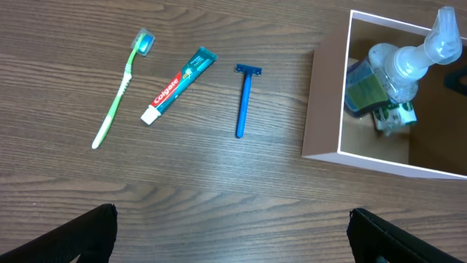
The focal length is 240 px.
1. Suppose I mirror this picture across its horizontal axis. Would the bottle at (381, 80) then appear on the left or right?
right
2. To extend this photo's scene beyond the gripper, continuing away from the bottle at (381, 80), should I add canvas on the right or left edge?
left
